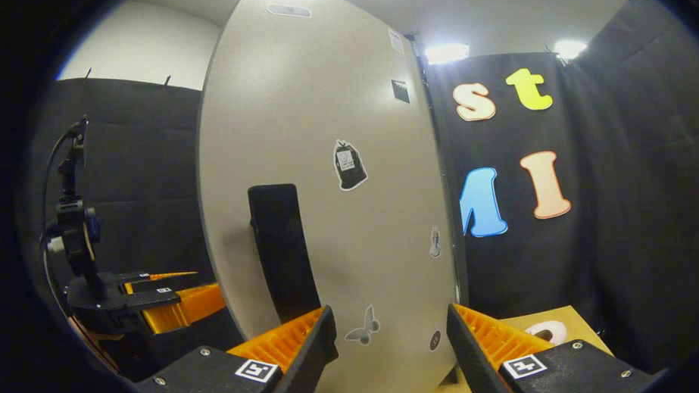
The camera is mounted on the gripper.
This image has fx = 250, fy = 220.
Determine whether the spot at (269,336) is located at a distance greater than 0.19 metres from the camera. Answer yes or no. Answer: no
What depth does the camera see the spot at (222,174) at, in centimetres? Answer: ~14.6 centimetres
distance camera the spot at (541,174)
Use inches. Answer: ~27.8 inches
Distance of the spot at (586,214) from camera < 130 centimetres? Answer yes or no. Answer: yes
